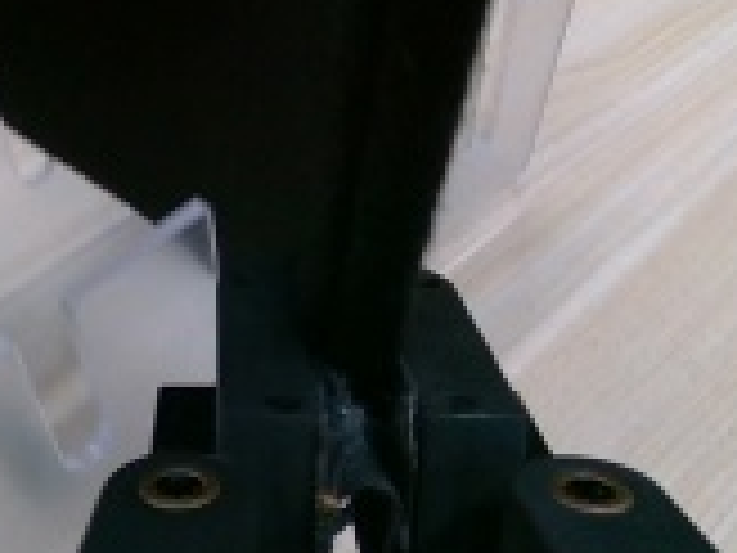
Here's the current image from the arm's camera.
What's the depth to the spot at pixel [528, 227] in inches? Just the number. -> 10.1
How far does the camera sit from the spot at pixel [541, 325] in inches? Just the number. -> 9.2
What's the distance to the spot at pixel [586, 289] from the camera position in inches? Just the number. -> 9.6
how far is the spot at pixel [586, 289] from the spot at pixel [649, 357] in real life
Answer in inches. Just the number. -> 0.9
Which of the spot at pixel [554, 514] and the spot at pixel [649, 357] is the camera farther from? -> spot at pixel [649, 357]
Along the viewing direction, how far away is the spot at pixel [604, 321] in inches? Just the number. -> 9.3
